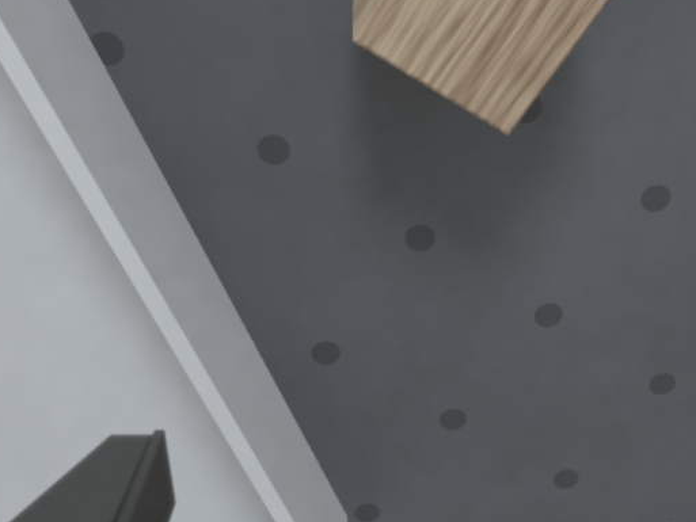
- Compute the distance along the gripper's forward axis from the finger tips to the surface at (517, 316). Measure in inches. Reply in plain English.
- The along-axis distance from the fingertips to the surface at (517, 316) works out to 6 in.
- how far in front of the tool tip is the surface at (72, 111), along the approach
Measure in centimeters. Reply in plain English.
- In the pointing direction, the distance still to close between the jaws and the surface at (72, 111) is 12 cm.
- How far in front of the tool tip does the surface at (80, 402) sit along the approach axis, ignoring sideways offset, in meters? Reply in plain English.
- Measured along the approach axis, the fingertips are short of the surface at (80, 402) by 0.14 m.
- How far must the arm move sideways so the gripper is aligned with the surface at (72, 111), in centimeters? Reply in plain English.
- Relative to the jaws, the side-to-side position of the surface at (72, 111) is 9 cm left.
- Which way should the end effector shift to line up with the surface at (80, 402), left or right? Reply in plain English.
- To center on the surface at (80, 402), the arm must translate left.
